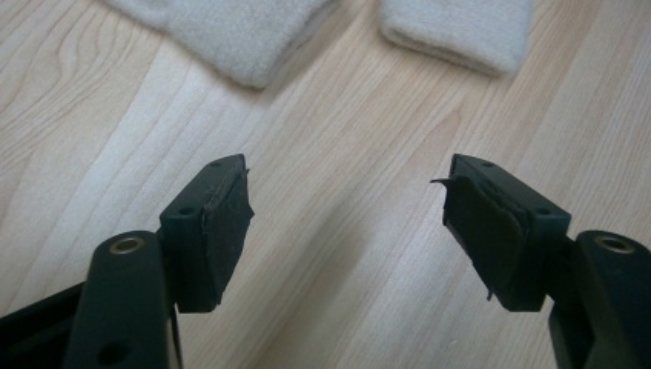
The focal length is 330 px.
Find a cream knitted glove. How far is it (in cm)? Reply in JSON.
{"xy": [470, 33], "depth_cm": 15.0}
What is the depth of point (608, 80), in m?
0.183
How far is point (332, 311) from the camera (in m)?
0.135
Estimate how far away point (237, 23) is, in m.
0.142
